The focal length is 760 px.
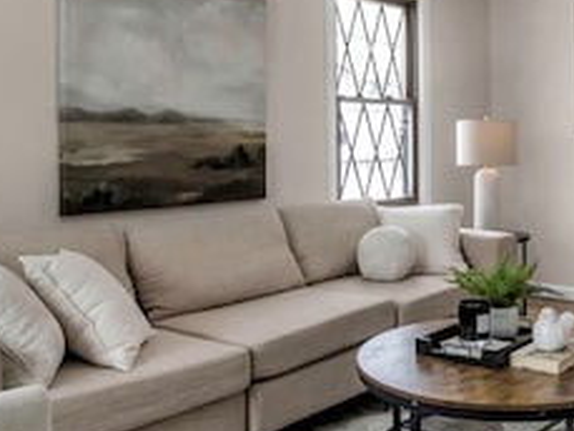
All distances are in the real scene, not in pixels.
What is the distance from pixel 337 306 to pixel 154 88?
1338 millimetres

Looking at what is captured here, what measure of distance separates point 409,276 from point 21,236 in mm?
1825

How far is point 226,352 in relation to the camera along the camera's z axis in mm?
2844

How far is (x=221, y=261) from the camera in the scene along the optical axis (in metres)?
3.54

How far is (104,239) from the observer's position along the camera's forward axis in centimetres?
334

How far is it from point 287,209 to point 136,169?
79 cm

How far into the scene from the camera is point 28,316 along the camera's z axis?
2551mm

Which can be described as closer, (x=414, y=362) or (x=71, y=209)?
(x=414, y=362)

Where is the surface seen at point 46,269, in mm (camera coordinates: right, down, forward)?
(-775, 168, 2820)

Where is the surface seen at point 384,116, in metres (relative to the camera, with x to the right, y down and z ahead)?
(0.67, -0.67, 5.06)

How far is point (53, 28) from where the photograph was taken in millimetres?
3424

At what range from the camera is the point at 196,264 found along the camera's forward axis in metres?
3.46

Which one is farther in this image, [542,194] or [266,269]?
[542,194]

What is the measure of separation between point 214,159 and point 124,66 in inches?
25.5

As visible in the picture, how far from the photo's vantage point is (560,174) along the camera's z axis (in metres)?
5.44

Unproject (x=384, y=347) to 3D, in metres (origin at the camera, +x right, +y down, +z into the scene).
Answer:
(0.36, 0.46, 2.72)

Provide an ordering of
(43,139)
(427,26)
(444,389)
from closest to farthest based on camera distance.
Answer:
1. (444,389)
2. (43,139)
3. (427,26)

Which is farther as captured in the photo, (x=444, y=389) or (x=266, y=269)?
(x=266, y=269)

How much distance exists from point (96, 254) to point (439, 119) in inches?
113

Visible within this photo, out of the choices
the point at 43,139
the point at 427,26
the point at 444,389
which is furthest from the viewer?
the point at 427,26

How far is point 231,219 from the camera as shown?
376cm

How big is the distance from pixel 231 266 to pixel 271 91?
1151mm

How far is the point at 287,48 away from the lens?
431 centimetres
